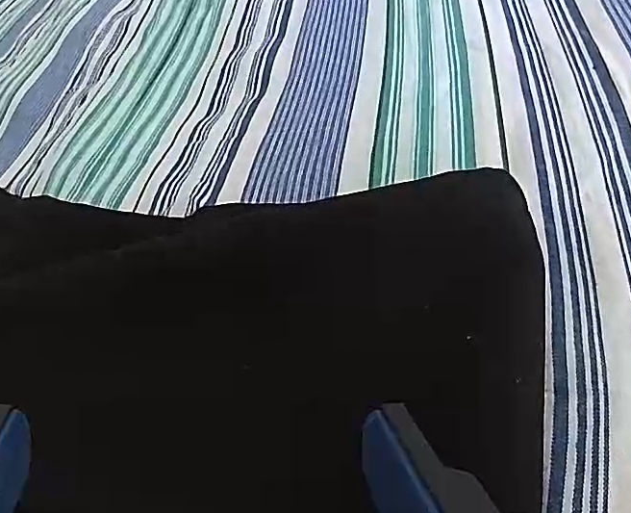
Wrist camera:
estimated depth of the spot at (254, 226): 231 mm.
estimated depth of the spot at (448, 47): 316 mm.
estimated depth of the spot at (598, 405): 156 mm.
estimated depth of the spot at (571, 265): 193 mm.
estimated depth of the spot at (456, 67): 301 mm.
